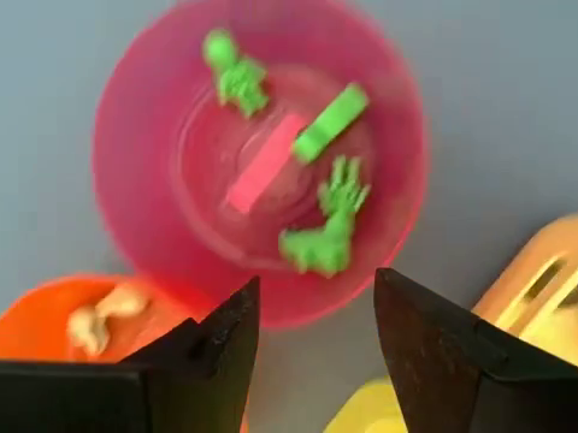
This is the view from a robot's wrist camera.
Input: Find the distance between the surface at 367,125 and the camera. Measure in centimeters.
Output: The depth of the surface at 367,125 is 15.8 centimeters.
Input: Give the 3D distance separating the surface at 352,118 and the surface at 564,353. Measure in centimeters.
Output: The straight-line distance between the surface at 352,118 and the surface at 564,353 is 13.0 centimeters.
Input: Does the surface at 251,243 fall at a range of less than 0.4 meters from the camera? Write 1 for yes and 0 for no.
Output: 1
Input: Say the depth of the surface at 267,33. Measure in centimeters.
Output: Seen from the camera, the surface at 267,33 lies at a depth of 14.8 centimeters.
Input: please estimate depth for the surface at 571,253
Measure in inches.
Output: In camera coordinates, the surface at 571,253 has a depth of 4.9 inches.
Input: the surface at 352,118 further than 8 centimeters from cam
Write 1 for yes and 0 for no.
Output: 1
